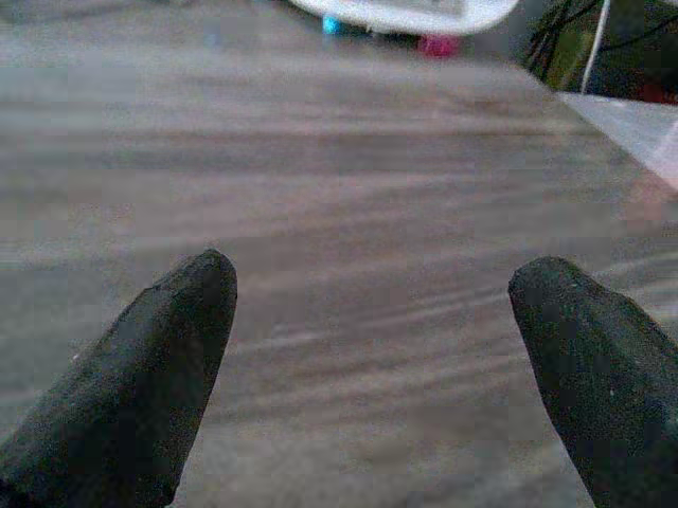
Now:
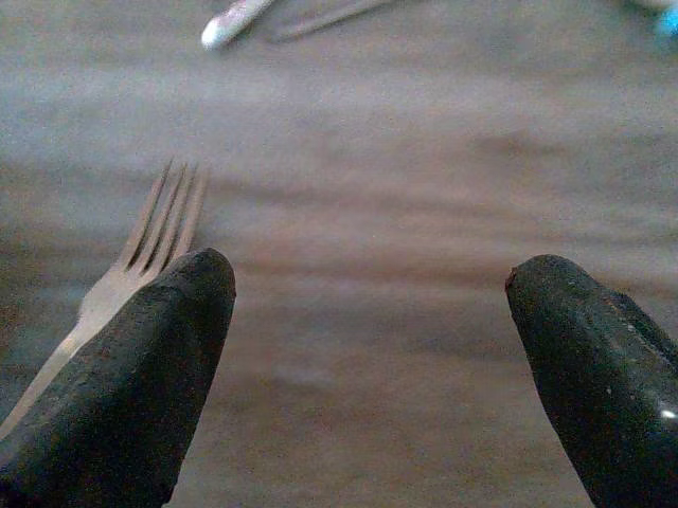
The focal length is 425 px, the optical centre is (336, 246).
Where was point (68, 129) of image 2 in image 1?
out of view
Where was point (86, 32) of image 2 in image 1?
out of view
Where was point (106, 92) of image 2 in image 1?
out of view
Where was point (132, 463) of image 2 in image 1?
on the gripper
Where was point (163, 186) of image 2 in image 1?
out of view
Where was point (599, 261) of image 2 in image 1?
[233, 111]
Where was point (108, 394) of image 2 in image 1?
on the gripper
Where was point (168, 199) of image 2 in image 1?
out of view
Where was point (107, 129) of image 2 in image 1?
out of view
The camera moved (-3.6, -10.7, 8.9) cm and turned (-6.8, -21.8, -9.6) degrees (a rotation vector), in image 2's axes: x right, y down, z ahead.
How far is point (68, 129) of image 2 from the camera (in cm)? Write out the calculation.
In image 1: out of view, so can't triangulate
Depth: about 17.7 cm
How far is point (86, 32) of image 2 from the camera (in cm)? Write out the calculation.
In image 1: out of view, so can't triangulate
Depth: about 23.2 cm
